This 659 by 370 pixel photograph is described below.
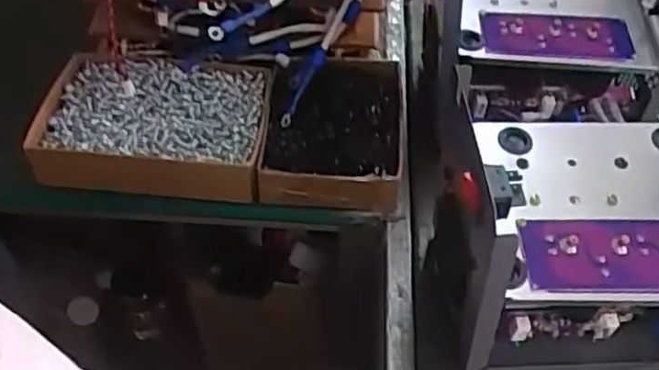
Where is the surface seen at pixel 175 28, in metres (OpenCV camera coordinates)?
(-0.159, -0.162, 0.719)

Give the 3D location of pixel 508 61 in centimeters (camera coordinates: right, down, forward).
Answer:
(15.9, -10.9, 60.9)

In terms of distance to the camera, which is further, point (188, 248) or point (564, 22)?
point (188, 248)

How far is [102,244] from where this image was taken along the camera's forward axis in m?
1.129

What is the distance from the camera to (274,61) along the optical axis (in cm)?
71.5

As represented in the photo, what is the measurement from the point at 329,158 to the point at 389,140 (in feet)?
0.197

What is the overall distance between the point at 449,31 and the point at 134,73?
1.043 ft

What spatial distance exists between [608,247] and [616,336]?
95mm

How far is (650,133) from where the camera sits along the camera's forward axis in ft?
1.738

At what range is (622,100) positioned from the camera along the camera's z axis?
2.220ft

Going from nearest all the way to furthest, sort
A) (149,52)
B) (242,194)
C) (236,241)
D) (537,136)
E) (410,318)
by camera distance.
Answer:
(537,136) → (410,318) → (242,194) → (149,52) → (236,241)

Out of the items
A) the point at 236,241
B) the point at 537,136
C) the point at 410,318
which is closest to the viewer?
the point at 537,136

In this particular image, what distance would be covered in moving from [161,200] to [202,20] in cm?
18.8

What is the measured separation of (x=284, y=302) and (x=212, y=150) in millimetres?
495

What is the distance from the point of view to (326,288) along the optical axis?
1.083 meters

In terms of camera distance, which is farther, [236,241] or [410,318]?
[236,241]

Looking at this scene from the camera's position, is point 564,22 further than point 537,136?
Yes

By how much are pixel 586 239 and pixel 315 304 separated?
66.9 cm

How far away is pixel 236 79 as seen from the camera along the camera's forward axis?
0.707 metres

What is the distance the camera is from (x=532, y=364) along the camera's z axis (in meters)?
0.522

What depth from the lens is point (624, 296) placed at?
0.452 metres

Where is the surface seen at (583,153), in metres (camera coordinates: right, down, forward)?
(0.192, -0.024, 0.520)

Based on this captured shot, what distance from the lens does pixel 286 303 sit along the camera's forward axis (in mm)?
1097
